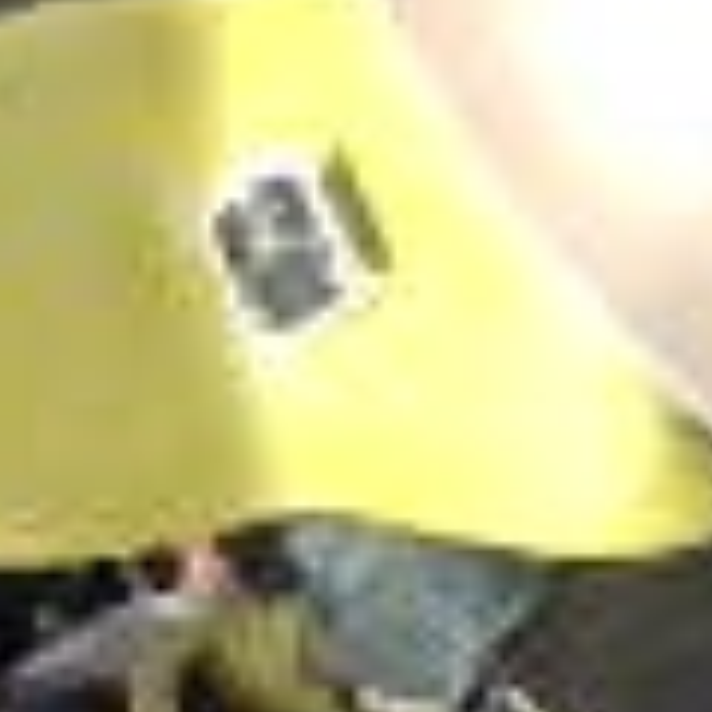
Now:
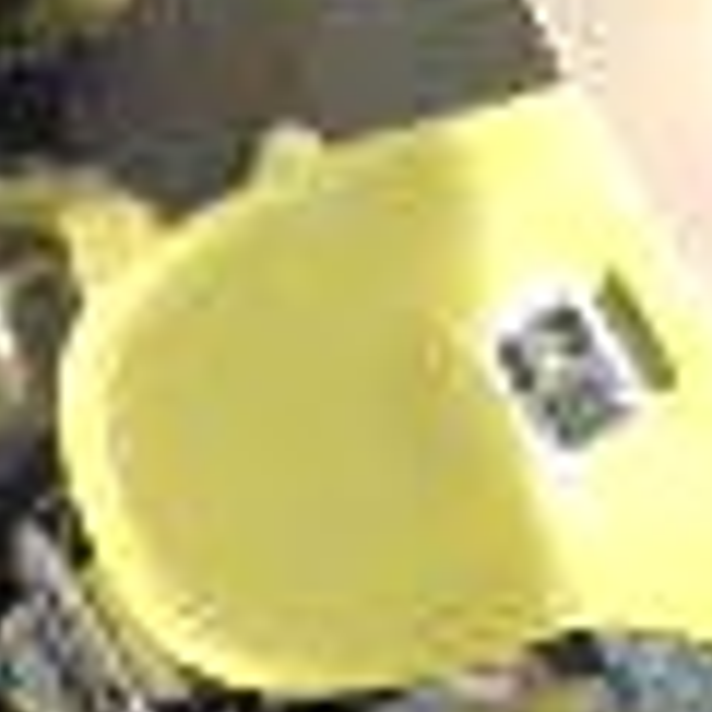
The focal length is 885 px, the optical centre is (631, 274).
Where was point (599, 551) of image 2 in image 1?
[302, 435]
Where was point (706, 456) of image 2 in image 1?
[417, 343]
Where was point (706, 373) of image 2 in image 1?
[422, 254]
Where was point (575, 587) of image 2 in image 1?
[276, 471]
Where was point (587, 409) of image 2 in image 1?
[300, 290]
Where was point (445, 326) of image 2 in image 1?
[163, 192]
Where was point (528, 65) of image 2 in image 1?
out of view
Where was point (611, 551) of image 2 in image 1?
[314, 436]
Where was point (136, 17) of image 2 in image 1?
out of view
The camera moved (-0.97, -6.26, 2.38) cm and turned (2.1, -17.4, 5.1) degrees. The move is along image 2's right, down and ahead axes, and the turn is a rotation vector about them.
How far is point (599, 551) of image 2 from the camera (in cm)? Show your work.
Match in image 1: (302, 435)
Lens distortion: too large to triangulate
Depth ≈ 80.4 cm
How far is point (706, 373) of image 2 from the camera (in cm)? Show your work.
Match in image 1: (422, 254)
Lens distortion: small
Without the rotation = (422, 254) rotated by (-2.1, 17.4, -5.1) degrees = (695, 293)
Parallax in y = 293 - 373 = -80 px
Pixels from centre = 293 - 274 = 19 px
Depth = (focal length · move down - pixels from centre · move ahead) / parallax = (885 · (-6.26) - 19 · 2.38) / (-80) = (-5540.1 - 45.22) / (-80) = -5585.32 / (-80) = 69.8 cm
